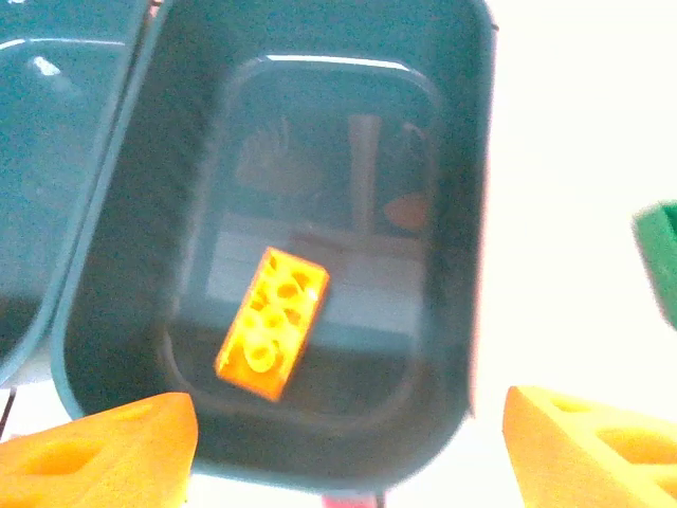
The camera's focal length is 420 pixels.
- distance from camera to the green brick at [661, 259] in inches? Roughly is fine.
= 8
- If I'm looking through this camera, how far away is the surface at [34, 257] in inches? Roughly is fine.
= 9
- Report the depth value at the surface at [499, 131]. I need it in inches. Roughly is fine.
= 9
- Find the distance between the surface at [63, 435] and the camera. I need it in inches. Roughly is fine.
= 3
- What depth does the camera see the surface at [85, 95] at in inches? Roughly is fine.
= 11
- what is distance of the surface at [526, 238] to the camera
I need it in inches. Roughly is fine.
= 9
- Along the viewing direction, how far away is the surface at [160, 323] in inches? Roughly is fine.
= 9
